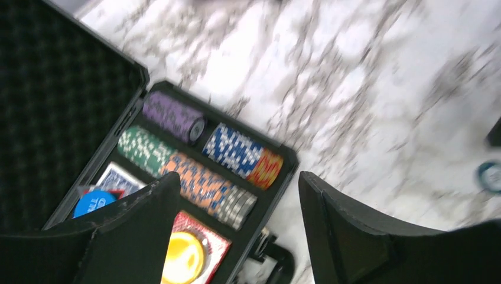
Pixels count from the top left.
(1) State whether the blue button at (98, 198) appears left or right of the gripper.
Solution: left
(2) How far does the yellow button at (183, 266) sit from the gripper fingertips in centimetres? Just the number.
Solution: 15.0
